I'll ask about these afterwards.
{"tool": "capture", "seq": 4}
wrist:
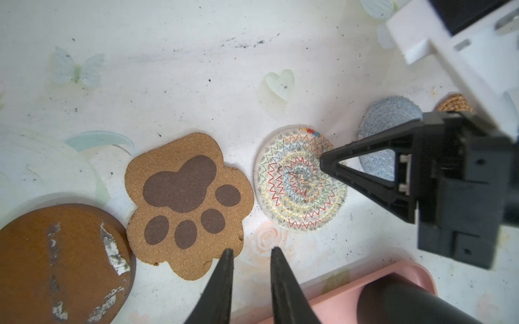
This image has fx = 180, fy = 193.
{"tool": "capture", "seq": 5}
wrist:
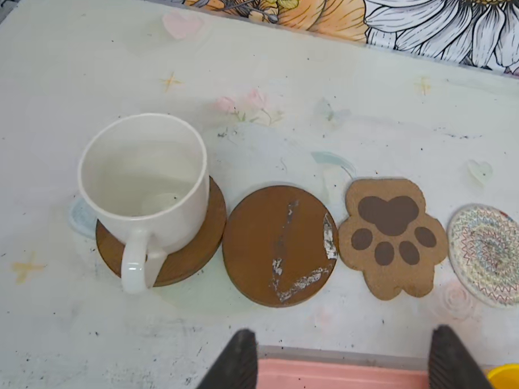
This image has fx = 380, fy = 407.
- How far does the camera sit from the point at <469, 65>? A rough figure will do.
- Close to 53 cm.
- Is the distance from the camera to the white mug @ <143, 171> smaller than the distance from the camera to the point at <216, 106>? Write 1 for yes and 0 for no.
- 1
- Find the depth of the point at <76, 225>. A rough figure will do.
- About 39 cm.
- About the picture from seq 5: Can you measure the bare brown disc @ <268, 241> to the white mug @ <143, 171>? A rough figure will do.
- Just about 12 cm.
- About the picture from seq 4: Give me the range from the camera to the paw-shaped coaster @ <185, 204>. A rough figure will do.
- It's 17 cm away.
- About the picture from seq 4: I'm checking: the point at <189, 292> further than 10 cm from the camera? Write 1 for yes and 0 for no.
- 1
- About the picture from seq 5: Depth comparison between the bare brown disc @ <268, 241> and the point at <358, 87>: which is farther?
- It would be the point at <358, 87>.
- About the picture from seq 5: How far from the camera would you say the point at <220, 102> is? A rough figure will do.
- It's roughly 46 cm from the lens.
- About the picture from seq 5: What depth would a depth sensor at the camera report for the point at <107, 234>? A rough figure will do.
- The depth is 38 cm.
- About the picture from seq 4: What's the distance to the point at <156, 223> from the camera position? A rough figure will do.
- The point at <156, 223> sits about 17 cm away.
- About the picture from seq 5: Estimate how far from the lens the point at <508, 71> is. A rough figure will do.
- 52 cm, roughly.
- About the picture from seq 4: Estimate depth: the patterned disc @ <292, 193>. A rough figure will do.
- Estimated at 19 cm.
